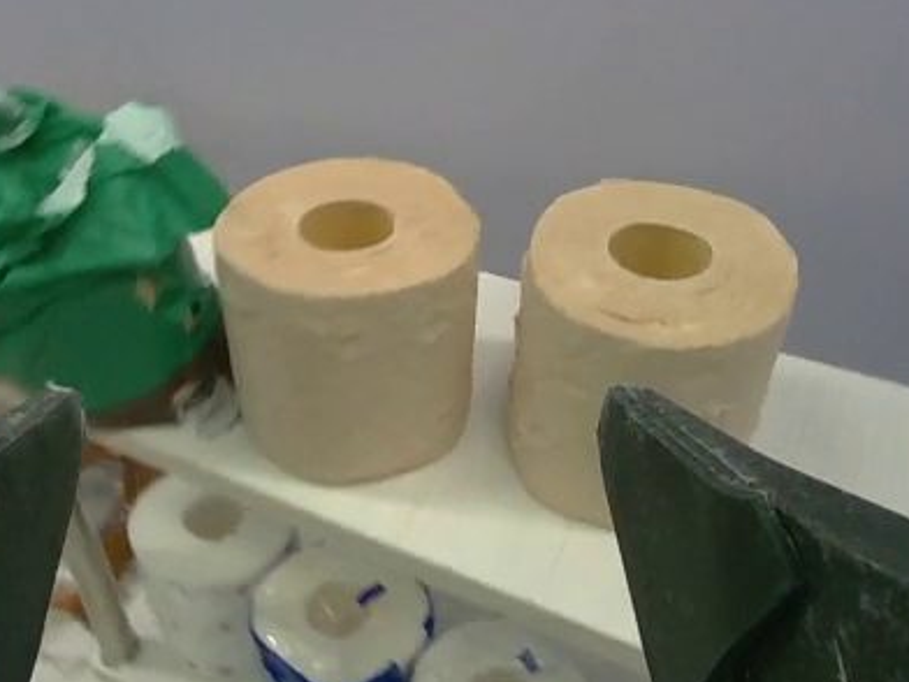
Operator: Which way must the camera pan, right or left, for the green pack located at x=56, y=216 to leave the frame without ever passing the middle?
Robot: Right
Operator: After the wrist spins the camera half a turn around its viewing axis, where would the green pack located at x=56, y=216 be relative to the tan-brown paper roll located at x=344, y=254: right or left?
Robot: Right
